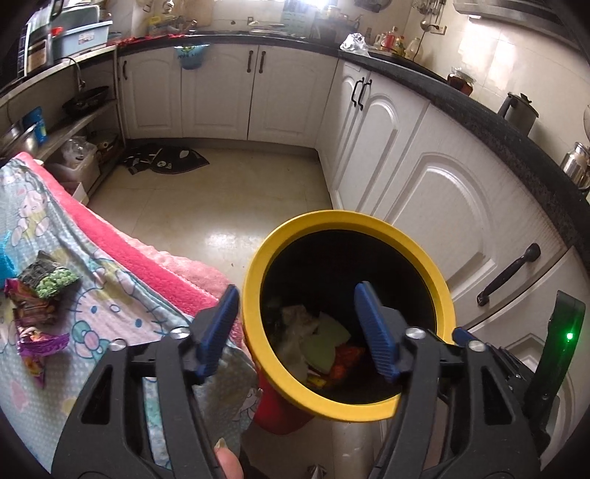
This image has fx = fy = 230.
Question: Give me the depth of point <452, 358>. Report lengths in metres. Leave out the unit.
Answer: 0.062

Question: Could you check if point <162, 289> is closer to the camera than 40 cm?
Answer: Yes.

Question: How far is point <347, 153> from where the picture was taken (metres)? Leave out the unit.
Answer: 0.841

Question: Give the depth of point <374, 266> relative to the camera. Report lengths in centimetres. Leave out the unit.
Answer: 34.9

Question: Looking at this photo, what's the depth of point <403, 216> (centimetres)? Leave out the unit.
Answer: 47.8

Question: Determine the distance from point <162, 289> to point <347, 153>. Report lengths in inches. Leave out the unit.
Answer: 33.1

